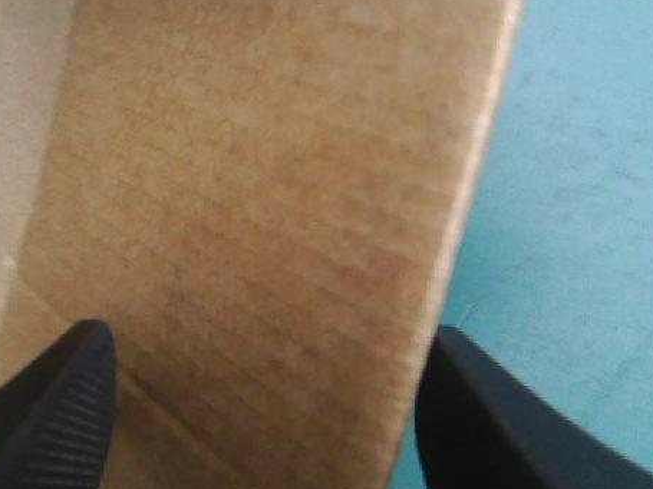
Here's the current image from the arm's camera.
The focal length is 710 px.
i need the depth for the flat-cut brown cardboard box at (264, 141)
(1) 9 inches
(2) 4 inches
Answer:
2
